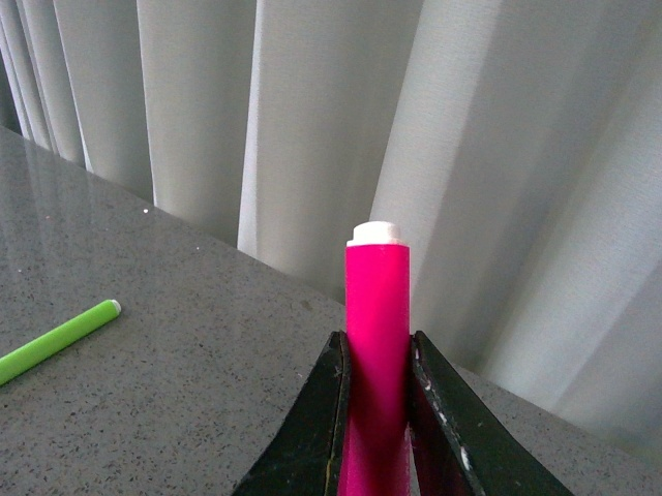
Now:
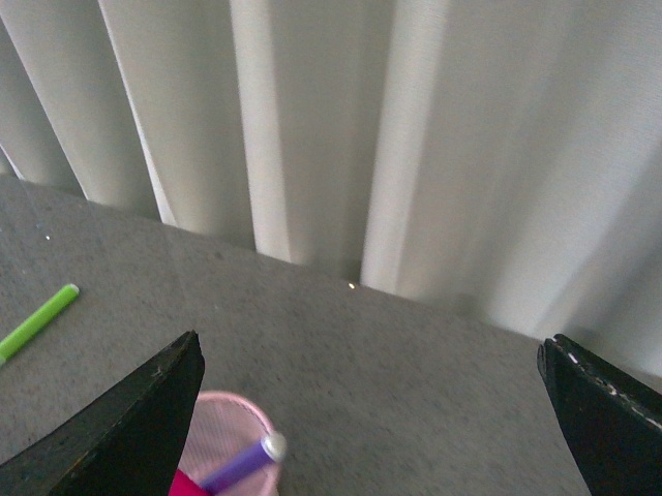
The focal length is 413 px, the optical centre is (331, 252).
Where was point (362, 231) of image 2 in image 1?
[510, 312]
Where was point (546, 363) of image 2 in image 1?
on the gripper
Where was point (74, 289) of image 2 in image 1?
[116, 307]
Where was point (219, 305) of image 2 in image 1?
[305, 373]
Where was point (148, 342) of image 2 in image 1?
[199, 409]
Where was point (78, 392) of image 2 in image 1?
[79, 470]
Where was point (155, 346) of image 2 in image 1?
[209, 418]
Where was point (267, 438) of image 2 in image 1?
out of view
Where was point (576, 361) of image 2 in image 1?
on the gripper
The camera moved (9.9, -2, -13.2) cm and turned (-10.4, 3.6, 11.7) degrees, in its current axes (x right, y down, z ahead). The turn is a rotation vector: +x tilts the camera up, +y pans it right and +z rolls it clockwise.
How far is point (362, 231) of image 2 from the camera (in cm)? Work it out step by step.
Match in image 1: (510, 312)
Lens distortion: small
Without the rotation = (510, 312) rotated by (10.4, -3.6, -11.7) degrees = (480, 203)
Shift in x = 480 - 362 = 118 px
Pixels from centre = 480 - 331 = 149 px
Depth = (focal length * move right - pixels from centre * move ahead) / shift = (413 * 9.9 - 149 * (-13.2)) / 118 = (4088.7 - (-1966.8)) / 118 = 6055.5 / 118 = 51.3 cm
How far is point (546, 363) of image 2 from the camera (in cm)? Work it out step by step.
Match in image 1: it moves with the camera, so can't triangulate
Depth: about 9.8 cm
